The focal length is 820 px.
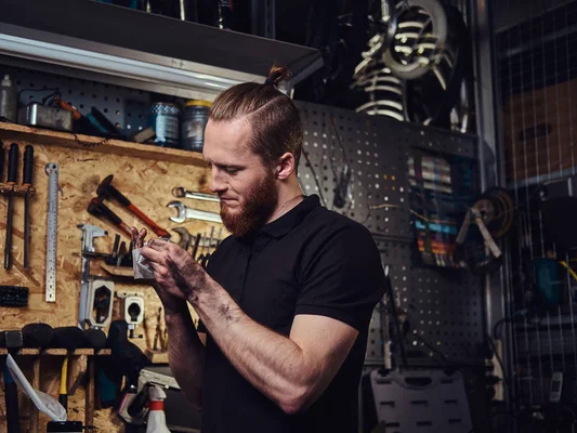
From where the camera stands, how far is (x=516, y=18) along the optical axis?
3990 mm

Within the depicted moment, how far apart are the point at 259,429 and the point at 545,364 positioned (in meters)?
2.42

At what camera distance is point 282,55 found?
305cm

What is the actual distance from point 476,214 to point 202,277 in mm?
2502

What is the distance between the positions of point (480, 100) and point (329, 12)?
1.05m

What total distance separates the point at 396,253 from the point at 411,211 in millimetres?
218

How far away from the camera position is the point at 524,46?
12.9ft

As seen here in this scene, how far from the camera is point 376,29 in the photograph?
12.6ft

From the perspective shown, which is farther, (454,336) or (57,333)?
(454,336)

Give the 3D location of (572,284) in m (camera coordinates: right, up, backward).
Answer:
(1.22, -0.29, -3.52)

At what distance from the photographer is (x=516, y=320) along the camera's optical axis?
12.3ft

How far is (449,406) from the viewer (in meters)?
3.45

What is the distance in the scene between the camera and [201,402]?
1.82 meters

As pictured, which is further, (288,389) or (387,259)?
(387,259)

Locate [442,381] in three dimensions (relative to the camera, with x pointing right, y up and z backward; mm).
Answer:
(656, -705, -3492)

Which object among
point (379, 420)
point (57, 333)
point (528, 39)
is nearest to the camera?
point (57, 333)

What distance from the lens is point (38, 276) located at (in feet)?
9.53

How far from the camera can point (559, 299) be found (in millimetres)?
3535

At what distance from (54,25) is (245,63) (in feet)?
2.40

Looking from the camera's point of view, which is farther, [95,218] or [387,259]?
[387,259]

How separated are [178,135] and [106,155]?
293 millimetres

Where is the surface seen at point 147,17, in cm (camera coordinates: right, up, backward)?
(-46, 65, -267)

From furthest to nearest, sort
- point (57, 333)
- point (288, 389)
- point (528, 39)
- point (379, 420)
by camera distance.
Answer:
point (528, 39) → point (379, 420) → point (57, 333) → point (288, 389)
